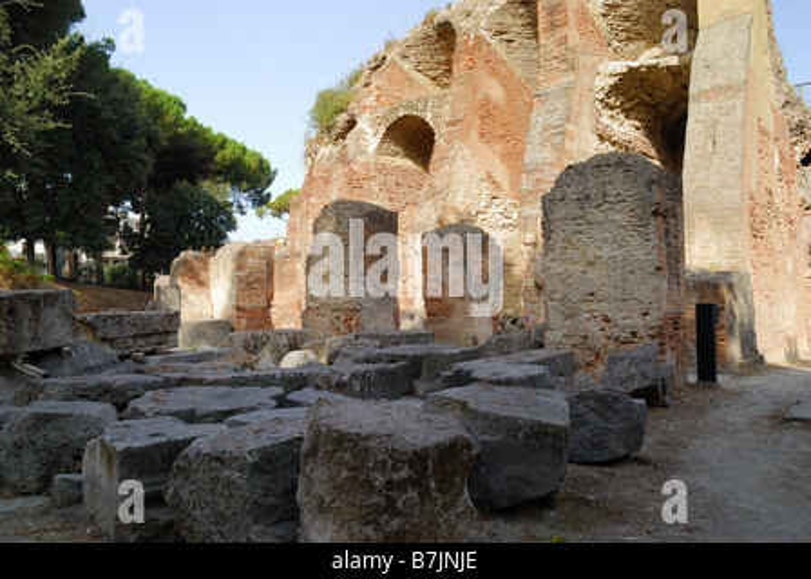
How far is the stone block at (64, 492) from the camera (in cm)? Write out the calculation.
Edges: (66, 473), (66, 507)
Real size: about 16.1 cm
Size in pixels = 507 - 473 = 34 px
Focal length: about 580 px
Depth = focal length * real size / size in pixels = 580 * 16.1 / 34 = 274.6 cm
